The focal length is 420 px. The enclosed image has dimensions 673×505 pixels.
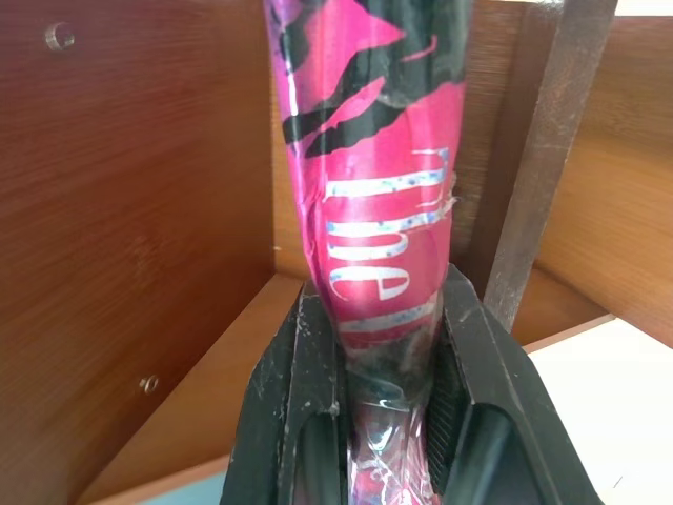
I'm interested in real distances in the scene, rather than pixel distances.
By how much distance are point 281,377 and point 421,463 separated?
3.1 cm

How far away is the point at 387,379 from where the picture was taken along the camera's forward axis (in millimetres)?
66

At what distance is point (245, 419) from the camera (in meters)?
0.060

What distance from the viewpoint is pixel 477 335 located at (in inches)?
2.66

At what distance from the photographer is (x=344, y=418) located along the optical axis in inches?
2.37

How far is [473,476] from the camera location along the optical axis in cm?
6.3

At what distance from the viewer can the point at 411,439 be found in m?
0.071

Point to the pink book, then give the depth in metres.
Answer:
[367,242], 0.059 metres

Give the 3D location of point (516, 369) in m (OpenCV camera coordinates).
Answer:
(0.028, 0.018, 0.063)

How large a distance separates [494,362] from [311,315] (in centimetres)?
3.0

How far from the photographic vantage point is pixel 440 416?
66 millimetres

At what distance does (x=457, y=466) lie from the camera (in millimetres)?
65

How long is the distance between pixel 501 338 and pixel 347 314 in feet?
0.086

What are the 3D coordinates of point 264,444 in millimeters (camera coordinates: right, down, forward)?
(-10, 27, 58)
